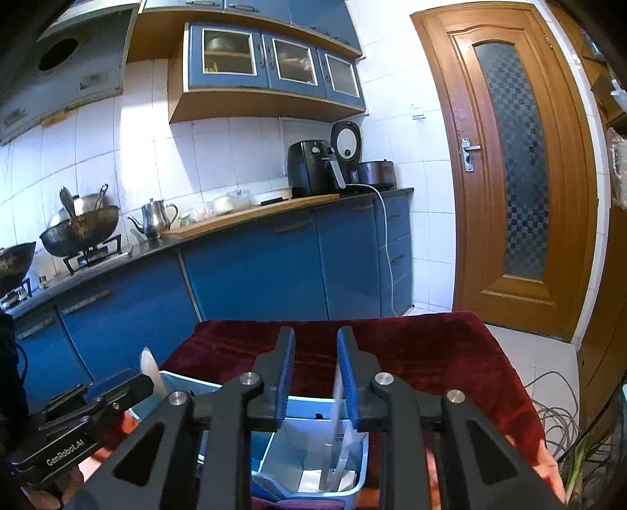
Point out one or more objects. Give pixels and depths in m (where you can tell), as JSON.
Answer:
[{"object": "air fryer", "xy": [314, 168], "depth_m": 1.022}, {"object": "wok", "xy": [80, 231]}, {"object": "white utensil handle", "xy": [335, 431], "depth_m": 0.150}, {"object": "kettle", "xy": [154, 218], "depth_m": 0.780}, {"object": "wooden door", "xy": [517, 156]}]

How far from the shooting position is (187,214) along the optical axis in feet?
2.819

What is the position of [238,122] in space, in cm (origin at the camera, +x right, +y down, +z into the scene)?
(-39.4, -77.6, 102.6)

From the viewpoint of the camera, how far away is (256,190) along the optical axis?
1181 millimetres

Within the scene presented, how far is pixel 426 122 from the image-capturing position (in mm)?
1028

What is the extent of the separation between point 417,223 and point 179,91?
1.392 m

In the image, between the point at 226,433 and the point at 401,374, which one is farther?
the point at 401,374

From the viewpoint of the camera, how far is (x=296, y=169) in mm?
1071

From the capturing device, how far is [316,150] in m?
1.006

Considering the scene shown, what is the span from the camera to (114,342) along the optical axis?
0.424 meters

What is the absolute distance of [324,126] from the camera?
1.399m

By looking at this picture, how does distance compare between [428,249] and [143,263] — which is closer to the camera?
[143,263]

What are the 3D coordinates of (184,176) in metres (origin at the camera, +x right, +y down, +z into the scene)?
(-0.588, -0.434, 0.916)

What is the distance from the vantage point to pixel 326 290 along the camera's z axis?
35.98 inches

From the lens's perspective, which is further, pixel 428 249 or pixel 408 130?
pixel 428 249

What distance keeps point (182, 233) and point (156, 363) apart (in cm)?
35.3

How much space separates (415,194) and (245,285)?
1.094m

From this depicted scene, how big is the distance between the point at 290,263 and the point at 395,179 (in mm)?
883
